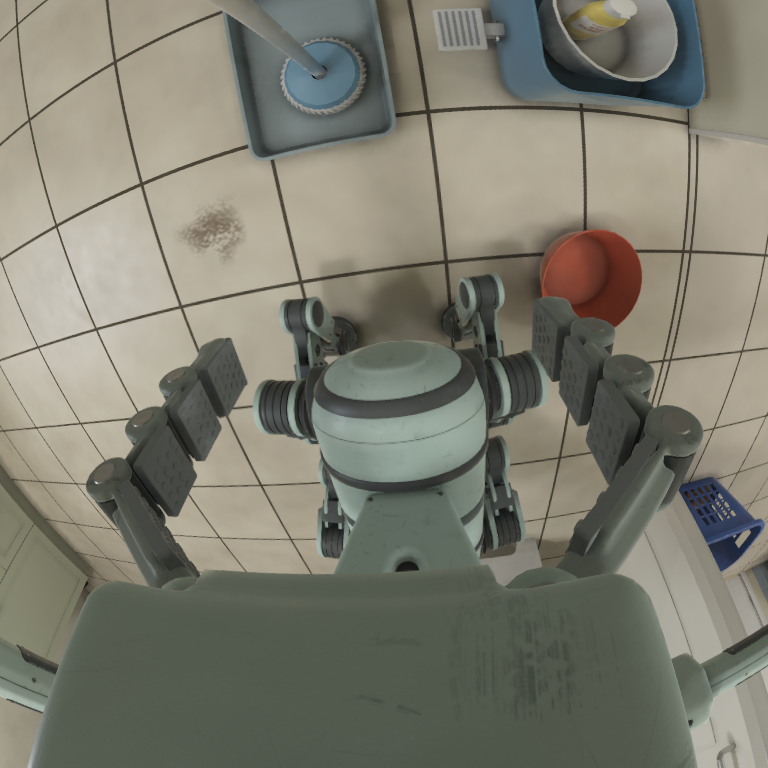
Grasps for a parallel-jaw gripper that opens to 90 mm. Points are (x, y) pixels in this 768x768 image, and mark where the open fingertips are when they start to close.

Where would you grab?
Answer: [[540, 268], [568, 234]]

